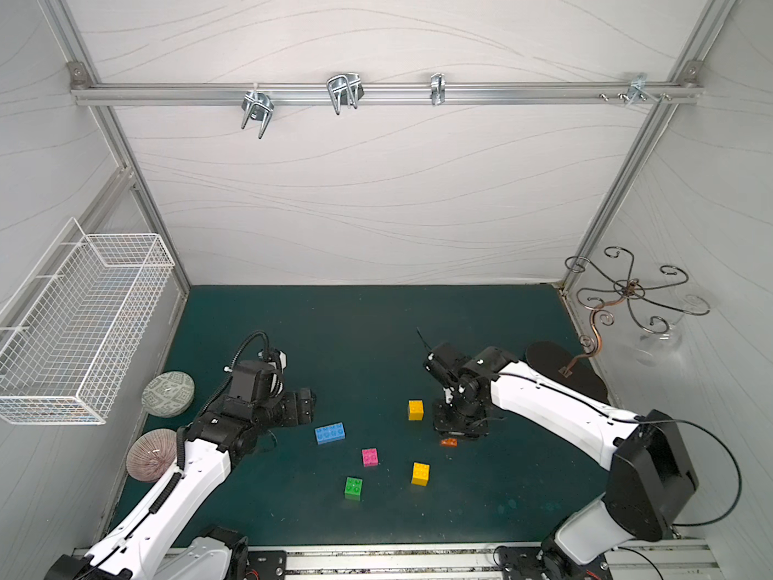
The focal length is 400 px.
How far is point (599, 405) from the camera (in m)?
0.51
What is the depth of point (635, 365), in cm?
85.8
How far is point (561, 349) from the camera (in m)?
1.06
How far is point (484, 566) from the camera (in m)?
0.77
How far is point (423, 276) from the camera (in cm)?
123.2
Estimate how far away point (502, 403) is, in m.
0.59
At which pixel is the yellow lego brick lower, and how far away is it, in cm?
(421, 472), 83.5 cm
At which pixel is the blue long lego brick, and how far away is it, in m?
(326, 434), 0.916 m
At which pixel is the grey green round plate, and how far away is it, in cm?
(166, 394), 97.7 cm
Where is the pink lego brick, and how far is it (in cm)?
(370, 455), 88.0 cm
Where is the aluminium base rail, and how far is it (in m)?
(650, 569), 0.683 m
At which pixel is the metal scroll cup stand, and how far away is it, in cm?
(605, 299), 81.6 cm
